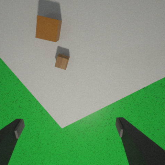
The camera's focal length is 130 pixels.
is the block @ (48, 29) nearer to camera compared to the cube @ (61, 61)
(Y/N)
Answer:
Y
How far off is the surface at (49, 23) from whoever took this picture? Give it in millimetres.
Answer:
265mm
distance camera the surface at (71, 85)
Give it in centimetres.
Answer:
36.8cm
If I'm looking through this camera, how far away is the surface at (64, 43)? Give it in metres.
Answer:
0.323m
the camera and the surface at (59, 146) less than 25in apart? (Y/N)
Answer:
Y
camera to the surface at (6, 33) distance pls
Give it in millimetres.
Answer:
313mm
